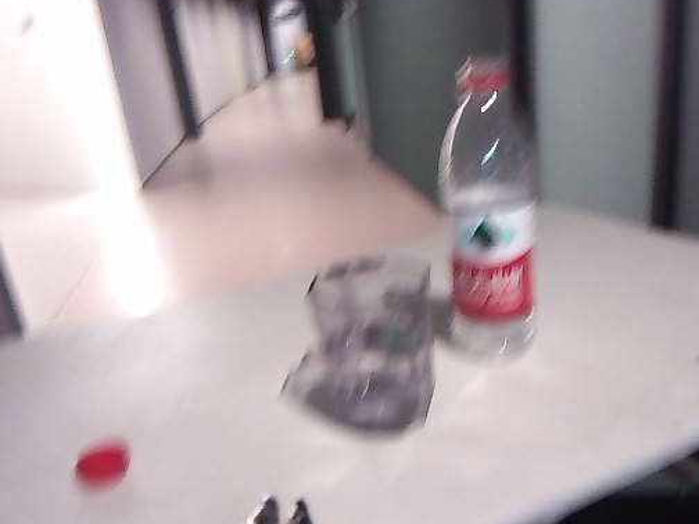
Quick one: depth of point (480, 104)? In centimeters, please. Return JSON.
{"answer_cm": 44.1}
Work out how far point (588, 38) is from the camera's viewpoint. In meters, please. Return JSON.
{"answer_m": 1.936}
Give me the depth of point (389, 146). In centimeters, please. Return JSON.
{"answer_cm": 470.5}
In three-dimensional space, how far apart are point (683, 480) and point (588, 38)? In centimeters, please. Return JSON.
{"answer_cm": 163.2}
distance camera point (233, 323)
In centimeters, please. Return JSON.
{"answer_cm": 62.6}
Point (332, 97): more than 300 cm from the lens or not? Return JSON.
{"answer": true}
